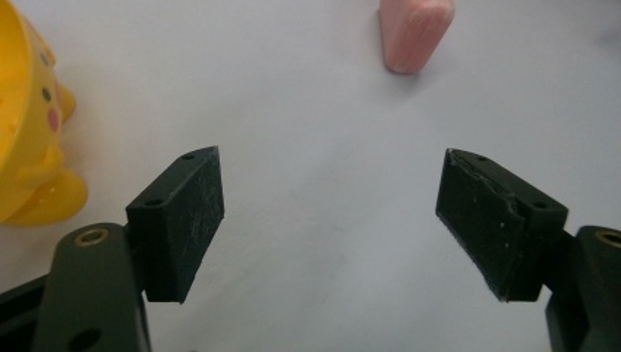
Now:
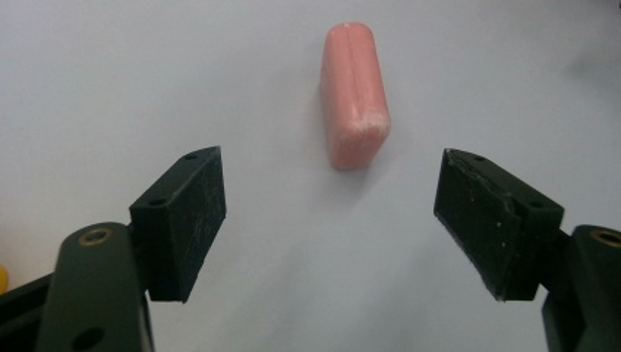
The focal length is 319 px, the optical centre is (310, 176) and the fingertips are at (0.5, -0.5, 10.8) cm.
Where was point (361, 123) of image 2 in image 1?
[430, 3]
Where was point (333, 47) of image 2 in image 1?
out of view
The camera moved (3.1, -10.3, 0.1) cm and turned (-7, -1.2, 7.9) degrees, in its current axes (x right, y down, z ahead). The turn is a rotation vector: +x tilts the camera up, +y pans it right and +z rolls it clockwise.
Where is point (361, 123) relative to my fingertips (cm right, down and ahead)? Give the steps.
Match in image 1: (430, 3)
Lens distortion: small
Without the rotation = (430, 3) rotated by (7, 1.2, -7.9) degrees = (418, -70)
Disparity in y = -70 − 123 = -193 px
Pixels from centre = -70 − 176 = -246 px
Depth = (focal length × move down − pixels from centre × move ahead) / disparity = (319 × (-10.3) − (-246) × 0.1) / (-193) = (-3285.7 − (-24.6)) / (-193) = -3261.1 / (-193) = 16.9 cm
Right of the camera = (x − centre x) × depth / focal length = (361 − 310) × 16.9 / 319 = 2.7 cm
Down from the camera = (y − centre y) × depth / focal length = (123 − 176) × 16.9 / 319 = -2.8 cm
Offset = (right, down, depth) − fingertips = (2.7, -2.8, 16.9) − (0.5, -0.5, 10.8) = (2.2, -2.3, 6.1) cm
Between the fingers? no
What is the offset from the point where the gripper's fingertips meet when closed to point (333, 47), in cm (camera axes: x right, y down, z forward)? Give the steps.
Match in image 1: out of view, so can't triangulate
Depth ≈ 18.9 cm
Right of the camera = (x − centre x) × depth / focal length = (333 − 310) × 18.9 / 319 = 1.4 cm
Down from the camera = (y − centre y) × depth / focal length = (47 − 176) × 18.9 / 319 = -7.6 cm
Offset = (right, down, depth) − fingertips = (1.4, -7.6, 18.9) − (0.5, -0.5, 10.8) = (0.9, -7.1, 8.1) cm
Between the fingers? no
